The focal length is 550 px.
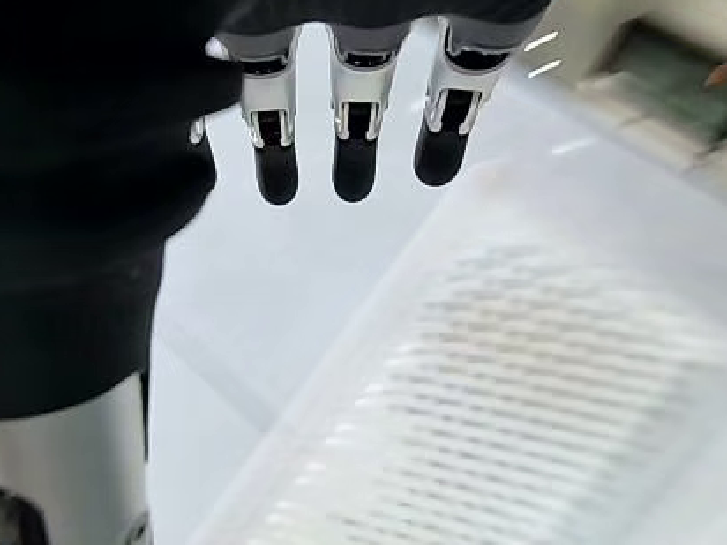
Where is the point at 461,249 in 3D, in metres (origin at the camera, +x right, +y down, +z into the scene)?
(0.066, -0.015, 0.392)

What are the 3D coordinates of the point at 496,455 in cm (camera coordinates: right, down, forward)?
(8.0, 11.1, 34.0)

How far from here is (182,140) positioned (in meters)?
0.062

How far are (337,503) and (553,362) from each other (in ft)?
0.532

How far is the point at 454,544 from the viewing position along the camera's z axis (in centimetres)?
33.5

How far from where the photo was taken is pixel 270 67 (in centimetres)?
14.4

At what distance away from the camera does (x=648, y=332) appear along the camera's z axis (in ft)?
1.112

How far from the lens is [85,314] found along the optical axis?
5.7cm

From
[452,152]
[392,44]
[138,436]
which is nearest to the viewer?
[138,436]

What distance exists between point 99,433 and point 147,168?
3.4cm

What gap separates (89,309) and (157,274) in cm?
1.1

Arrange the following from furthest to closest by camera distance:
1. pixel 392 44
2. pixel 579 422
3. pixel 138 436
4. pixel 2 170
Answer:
1. pixel 579 422
2. pixel 392 44
3. pixel 138 436
4. pixel 2 170

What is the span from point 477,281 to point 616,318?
0.082m

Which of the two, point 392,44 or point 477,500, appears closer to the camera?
point 392,44

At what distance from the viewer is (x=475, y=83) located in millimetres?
147

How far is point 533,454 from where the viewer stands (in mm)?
336

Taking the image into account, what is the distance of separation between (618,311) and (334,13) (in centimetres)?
31.0

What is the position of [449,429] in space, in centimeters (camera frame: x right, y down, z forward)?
(5.3, 9.9, 35.1)

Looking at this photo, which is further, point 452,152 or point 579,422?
point 579,422

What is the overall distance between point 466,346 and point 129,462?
30.4cm

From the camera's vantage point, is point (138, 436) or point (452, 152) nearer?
point (138, 436)

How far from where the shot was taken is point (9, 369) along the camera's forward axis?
5.6cm

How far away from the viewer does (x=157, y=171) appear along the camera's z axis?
0.196 ft
